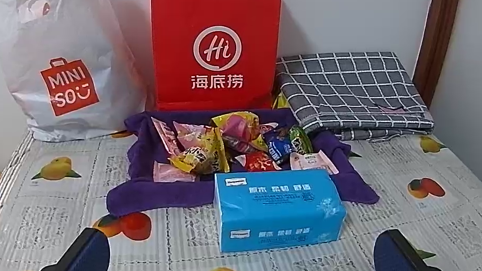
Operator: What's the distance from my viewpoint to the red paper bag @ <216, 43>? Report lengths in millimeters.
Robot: about 548 mm
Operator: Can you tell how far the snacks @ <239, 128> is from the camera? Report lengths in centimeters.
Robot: about 51.2 cm
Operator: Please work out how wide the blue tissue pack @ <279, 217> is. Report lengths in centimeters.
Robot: about 10.1 cm
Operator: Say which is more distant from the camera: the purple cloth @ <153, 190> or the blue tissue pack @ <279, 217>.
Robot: the purple cloth
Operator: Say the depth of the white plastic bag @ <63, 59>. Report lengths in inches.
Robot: about 18.2 in
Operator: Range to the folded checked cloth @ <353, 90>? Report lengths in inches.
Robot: about 26.6 in
